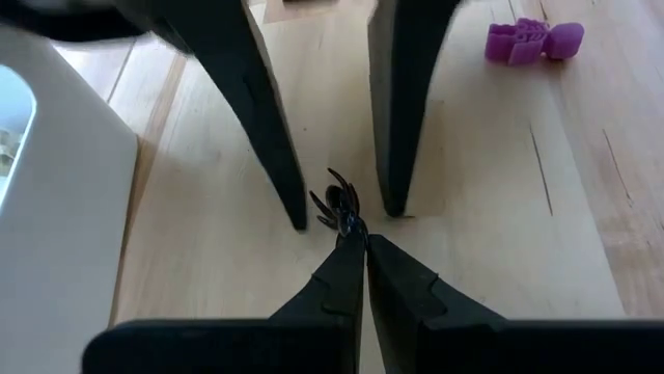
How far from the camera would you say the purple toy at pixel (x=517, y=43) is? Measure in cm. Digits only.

13.4

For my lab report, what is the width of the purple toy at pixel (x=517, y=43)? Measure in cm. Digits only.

1.6

